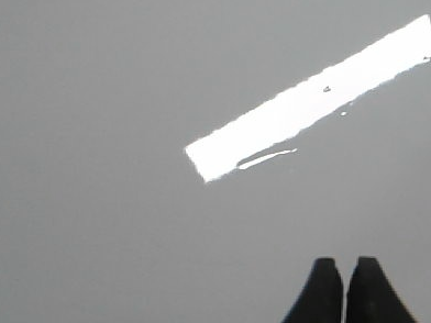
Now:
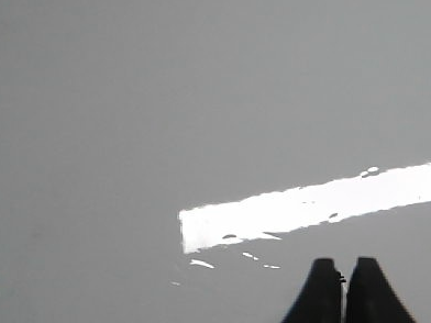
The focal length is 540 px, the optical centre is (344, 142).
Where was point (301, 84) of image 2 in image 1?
out of view
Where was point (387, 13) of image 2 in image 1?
out of view
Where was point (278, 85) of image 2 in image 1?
[163, 4]
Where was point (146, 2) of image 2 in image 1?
out of view
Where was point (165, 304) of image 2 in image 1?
out of view
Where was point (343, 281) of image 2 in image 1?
on the gripper
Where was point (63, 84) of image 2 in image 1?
out of view
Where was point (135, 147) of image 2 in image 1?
out of view
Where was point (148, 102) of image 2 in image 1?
out of view
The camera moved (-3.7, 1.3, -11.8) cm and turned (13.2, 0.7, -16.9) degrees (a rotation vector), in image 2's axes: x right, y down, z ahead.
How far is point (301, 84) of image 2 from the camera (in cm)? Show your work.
In image 1: out of view, so can't triangulate
Depth ≈ 45.1 cm
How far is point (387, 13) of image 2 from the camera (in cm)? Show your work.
In image 1: out of view, so can't triangulate
Depth ≈ 52.9 cm
